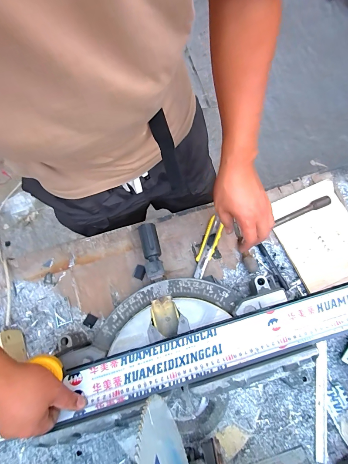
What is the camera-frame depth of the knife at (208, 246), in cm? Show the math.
Edges: (219, 218), (196, 279)
Physical size across the line of sight ≈ 15.0 cm
Size in the image = √((219 − 196)² + (279 − 218)²) = 65 px
Focal length ≈ 270 px
Distance = focal length × physical size / size in the image = 270 × 15.0 / 65 = 62.3 cm
